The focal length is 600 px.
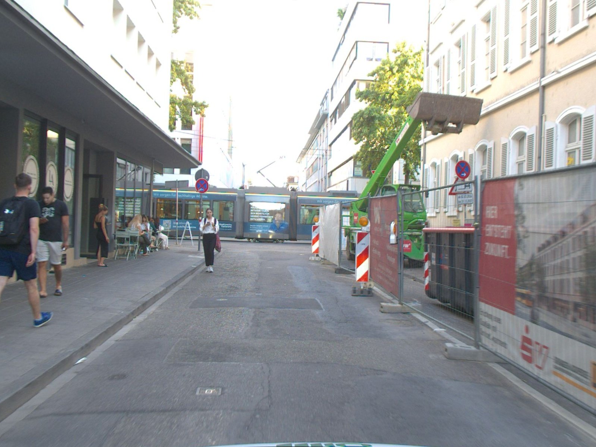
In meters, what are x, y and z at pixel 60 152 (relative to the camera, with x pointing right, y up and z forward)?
(-5.45, 1.55, 13.76)

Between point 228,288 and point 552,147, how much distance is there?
854 cm

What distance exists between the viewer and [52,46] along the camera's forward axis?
28.5 ft

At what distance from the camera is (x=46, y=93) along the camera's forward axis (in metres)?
12.0

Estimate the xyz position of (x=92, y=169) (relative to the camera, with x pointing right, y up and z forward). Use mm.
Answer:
(-6125, 1529, 17889)

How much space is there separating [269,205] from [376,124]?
10.2 m

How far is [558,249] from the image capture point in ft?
16.7

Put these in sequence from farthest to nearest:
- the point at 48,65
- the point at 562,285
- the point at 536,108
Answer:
the point at 536,108 > the point at 48,65 > the point at 562,285

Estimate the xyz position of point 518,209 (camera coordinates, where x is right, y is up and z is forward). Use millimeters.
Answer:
(2162, 131, 5923)

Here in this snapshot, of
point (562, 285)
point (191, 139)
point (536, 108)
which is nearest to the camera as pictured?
point (562, 285)

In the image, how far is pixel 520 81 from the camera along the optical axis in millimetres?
16871

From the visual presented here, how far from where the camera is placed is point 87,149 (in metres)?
17.6

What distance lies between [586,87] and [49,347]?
39.7 ft

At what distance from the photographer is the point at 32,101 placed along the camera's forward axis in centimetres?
1163

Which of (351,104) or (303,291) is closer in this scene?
(303,291)

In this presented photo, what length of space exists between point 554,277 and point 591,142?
9048 mm

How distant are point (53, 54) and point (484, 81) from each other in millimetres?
15077

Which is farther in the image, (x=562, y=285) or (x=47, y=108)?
(x=47, y=108)

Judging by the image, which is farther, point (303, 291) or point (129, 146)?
point (129, 146)

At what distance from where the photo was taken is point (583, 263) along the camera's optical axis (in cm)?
471

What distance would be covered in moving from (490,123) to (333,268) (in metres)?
6.61

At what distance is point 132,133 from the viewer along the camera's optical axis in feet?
57.3

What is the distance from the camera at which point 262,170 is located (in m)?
40.1
